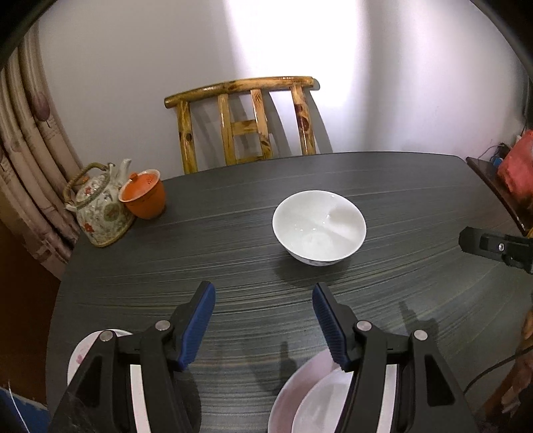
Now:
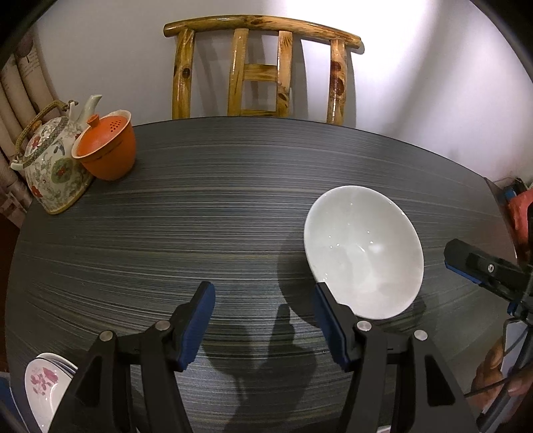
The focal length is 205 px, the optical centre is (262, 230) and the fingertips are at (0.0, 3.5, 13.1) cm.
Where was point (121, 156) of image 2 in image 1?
[156, 201]
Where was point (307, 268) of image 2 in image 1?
[290, 255]
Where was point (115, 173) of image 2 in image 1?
[152, 213]
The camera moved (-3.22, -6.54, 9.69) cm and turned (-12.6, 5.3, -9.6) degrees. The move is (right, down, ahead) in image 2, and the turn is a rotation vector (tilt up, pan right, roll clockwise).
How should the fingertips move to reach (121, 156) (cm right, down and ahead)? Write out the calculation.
In image 1: (156, 201)
Lens distortion: too large to triangulate
Estimated depth ≈ 18.6 cm
Right of the camera ≈ -16.6 cm
Down from the camera ≈ -8.6 cm
From the fingertips = (right, down, depth) - fingertips = (-16.6, -8.6, 18.6) - (0.0, 3.5, 13.1) = (-16.6, -12.1, 5.5) cm
Between the fingers? no
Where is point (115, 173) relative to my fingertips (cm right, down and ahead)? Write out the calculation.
In image 1: (152, 213)
Lens distortion: too large to triangulate
Estimated depth ≈ 19.8 cm
Right of the camera ≈ -18.2 cm
Down from the camera ≈ -7.1 cm
From the fingertips = (right, down, depth) - fingertips = (-18.2, -7.1, 19.8) - (0.0, 3.5, 13.1) = (-18.2, -10.6, 6.7) cm
Between the fingers? no
